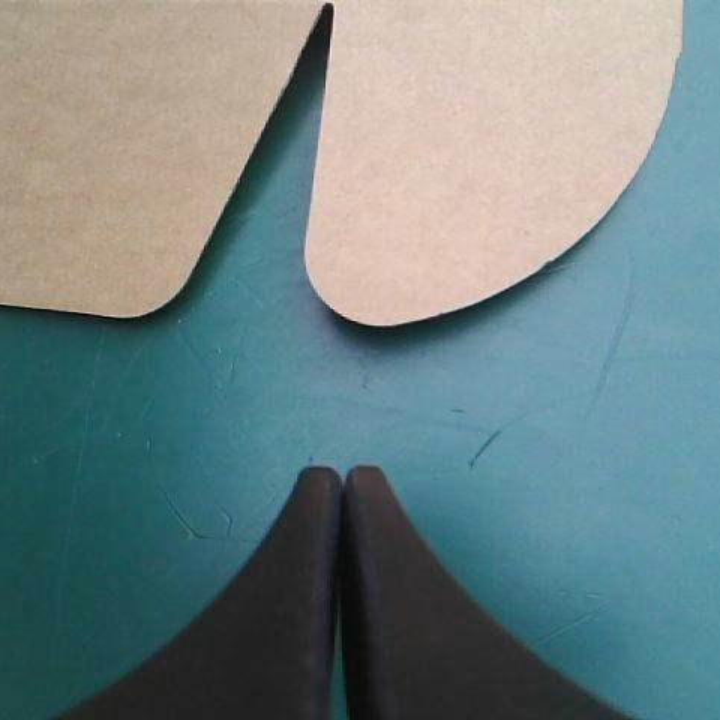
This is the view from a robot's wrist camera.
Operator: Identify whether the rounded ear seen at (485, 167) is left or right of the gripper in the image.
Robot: Going by the photo, right.
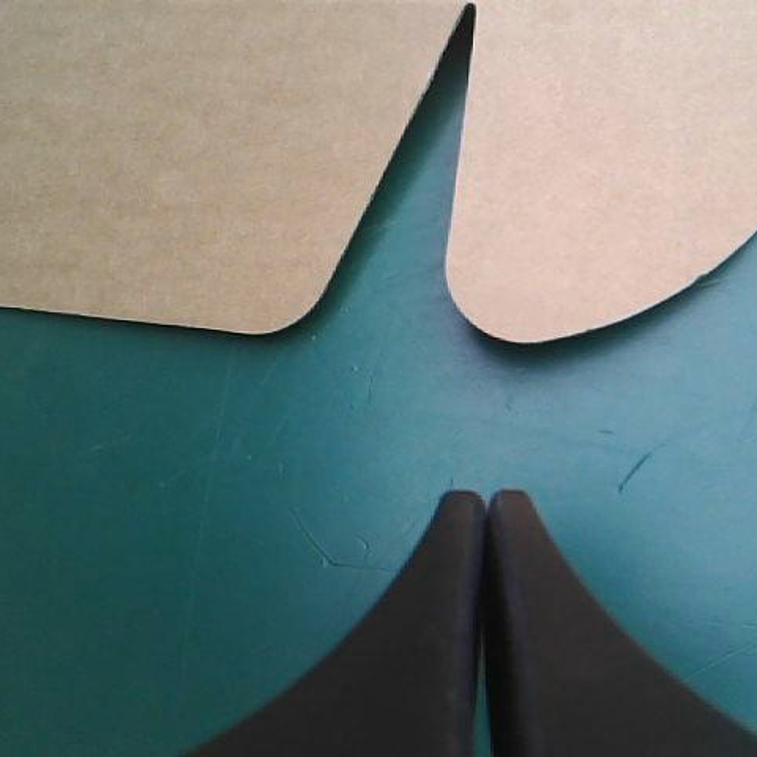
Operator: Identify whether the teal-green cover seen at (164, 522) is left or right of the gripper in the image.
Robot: Going by the photo, left.
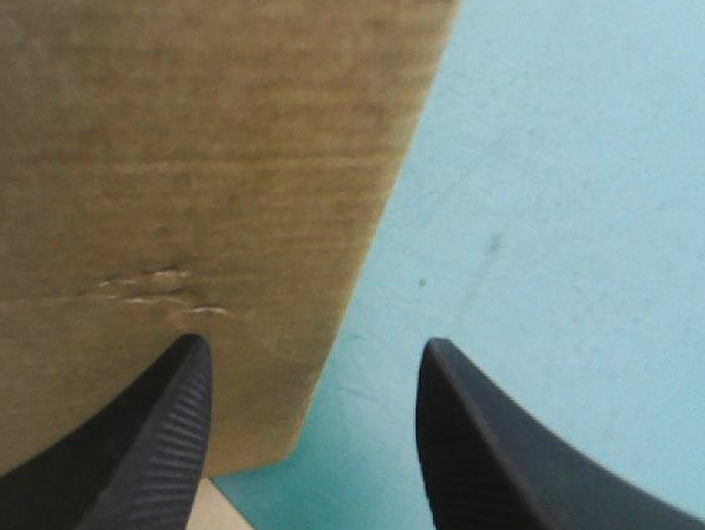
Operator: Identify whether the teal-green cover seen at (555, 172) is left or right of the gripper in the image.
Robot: Going by the photo, right.
